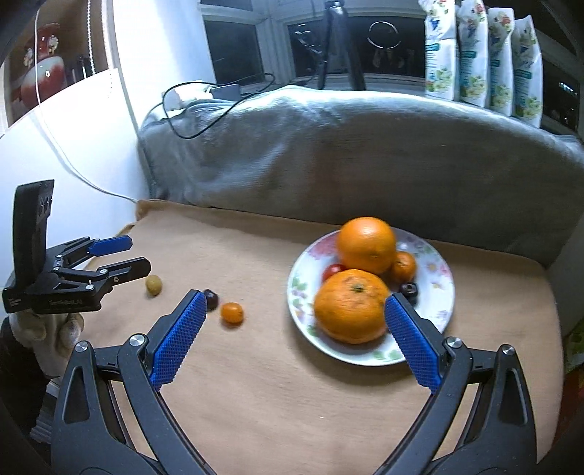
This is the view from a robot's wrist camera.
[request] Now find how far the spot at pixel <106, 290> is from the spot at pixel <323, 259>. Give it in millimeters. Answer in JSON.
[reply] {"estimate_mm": 233}
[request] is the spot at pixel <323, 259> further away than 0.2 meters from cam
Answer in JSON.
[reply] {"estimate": true}
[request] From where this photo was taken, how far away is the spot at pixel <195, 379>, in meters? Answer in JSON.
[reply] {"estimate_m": 0.18}
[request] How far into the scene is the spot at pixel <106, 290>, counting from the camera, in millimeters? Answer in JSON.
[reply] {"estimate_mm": 131}
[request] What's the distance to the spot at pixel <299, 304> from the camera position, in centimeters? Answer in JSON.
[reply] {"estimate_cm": 22}
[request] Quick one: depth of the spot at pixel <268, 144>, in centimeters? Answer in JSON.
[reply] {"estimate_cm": 27}
